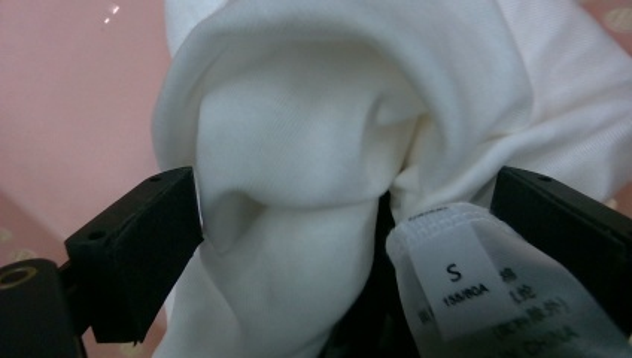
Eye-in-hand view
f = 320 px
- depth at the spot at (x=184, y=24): 4.4 inches
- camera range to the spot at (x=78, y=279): 2.4 inches
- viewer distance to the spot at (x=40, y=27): 6.1 inches
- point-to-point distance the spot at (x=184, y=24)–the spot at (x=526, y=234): 4.9 inches
